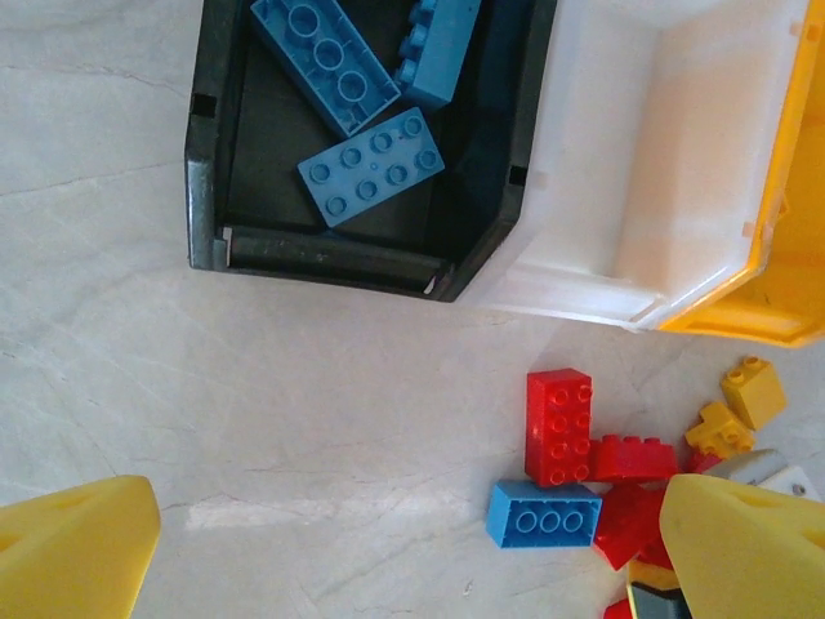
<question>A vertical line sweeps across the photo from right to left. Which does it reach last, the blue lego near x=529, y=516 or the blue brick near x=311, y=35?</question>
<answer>the blue brick</answer>
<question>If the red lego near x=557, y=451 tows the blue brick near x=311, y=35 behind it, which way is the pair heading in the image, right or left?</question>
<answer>right</answer>
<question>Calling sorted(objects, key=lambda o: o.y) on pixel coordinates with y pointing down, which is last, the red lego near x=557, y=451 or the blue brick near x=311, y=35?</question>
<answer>the red lego</answer>
